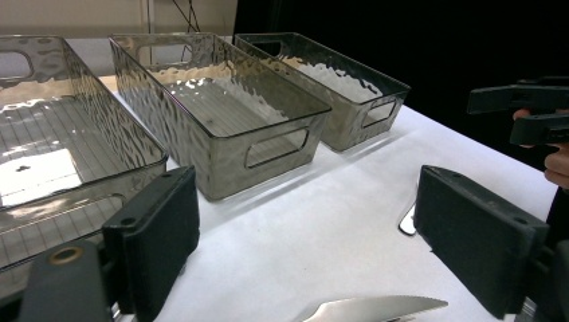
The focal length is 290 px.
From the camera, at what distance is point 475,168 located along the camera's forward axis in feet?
1.480

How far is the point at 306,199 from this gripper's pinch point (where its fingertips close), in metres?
0.204

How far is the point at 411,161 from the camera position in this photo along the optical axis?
1.391ft

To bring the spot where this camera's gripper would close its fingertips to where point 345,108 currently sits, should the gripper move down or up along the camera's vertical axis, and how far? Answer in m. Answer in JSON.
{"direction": "up", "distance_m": 0.075}

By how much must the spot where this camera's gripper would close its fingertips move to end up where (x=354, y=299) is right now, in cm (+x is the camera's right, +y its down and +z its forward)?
(4.4, 9.8, 10.7)

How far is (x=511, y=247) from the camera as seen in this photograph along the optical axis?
65 millimetres

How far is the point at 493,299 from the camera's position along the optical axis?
0.070m

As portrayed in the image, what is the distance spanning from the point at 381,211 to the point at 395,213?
1.6 centimetres

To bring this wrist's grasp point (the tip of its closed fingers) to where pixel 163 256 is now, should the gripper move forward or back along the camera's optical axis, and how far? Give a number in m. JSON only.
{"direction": "back", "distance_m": 0.042}

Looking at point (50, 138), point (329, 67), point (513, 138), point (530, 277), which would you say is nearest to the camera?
point (530, 277)

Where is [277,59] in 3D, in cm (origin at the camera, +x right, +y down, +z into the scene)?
(-1.1, -14.9, 42.5)

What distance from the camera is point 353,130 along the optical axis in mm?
387

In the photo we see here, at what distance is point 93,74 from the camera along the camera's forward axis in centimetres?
27.8

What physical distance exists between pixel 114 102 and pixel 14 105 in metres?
0.185

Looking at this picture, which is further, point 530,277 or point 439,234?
point 439,234

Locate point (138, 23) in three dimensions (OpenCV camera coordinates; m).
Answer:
(-0.538, -0.510, 1.068)

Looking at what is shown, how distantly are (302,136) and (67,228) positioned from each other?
25.6cm

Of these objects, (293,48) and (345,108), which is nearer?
(345,108)

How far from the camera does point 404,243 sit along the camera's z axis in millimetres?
293

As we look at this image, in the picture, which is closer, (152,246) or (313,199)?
(152,246)

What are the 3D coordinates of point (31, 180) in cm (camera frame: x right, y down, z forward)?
(-22.3, 1.7, 25.5)

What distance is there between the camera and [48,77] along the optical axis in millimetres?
342

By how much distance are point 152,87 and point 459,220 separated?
12.20 inches

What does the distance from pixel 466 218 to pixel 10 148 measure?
1.232ft

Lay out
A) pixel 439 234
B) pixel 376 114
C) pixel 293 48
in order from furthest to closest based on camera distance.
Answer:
pixel 293 48
pixel 376 114
pixel 439 234

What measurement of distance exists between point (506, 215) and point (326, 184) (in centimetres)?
27.5

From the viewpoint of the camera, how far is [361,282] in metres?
0.246
